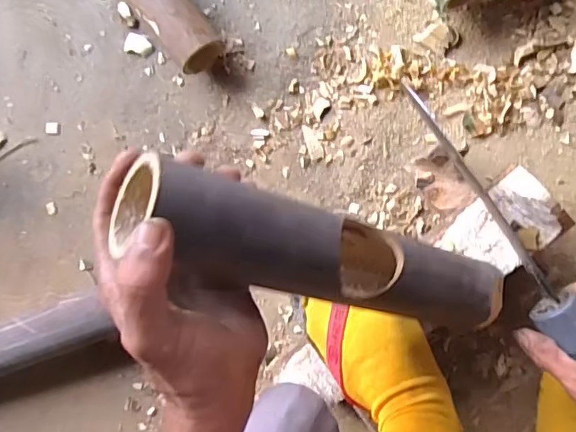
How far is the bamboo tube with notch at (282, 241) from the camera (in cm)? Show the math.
Endpoints: (116, 198), (503, 290)
Physical size ≈ 25.2 cm
Size in pixels = √((503 - 116)² + (290 - 198)²) = 398 px
Focal length ≈ 520 px
Depth = focal length · physical size / size in pixels = 520 · 25.2 / 398 = 32.9 cm
